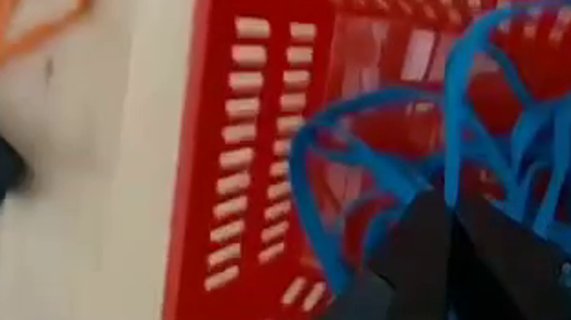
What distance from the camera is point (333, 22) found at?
18.3 cm

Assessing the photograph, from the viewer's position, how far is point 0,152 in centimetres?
24.0

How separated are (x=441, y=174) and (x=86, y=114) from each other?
13.2 cm

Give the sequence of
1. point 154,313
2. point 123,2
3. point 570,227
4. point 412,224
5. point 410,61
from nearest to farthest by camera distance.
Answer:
point 412,224 < point 570,227 < point 410,61 < point 123,2 < point 154,313

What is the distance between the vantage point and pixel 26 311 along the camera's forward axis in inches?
10.22

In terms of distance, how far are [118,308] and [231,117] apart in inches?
4.60

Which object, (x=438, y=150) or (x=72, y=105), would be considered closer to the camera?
(x=438, y=150)

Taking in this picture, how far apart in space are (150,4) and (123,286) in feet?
0.345

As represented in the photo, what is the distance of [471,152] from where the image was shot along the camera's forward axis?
0.165 m

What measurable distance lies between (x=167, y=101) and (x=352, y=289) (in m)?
0.159

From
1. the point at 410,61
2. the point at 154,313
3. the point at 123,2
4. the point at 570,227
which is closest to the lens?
the point at 570,227

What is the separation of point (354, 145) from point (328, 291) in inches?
1.93

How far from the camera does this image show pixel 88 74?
0.227 meters

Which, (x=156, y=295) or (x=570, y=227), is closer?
(x=570, y=227)

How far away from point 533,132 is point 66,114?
16.7cm

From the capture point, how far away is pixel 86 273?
24.4 centimetres

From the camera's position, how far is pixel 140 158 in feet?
0.739

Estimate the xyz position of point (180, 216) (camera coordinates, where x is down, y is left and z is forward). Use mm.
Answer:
(14, 25, 155)

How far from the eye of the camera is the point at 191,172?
151 mm

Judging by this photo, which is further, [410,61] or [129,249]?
[129,249]

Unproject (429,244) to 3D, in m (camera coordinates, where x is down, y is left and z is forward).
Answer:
(0.012, -0.020, 0.080)

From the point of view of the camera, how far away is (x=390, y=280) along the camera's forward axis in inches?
2.75

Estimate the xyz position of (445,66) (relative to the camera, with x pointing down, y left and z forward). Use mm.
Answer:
(-28, -48, 172)
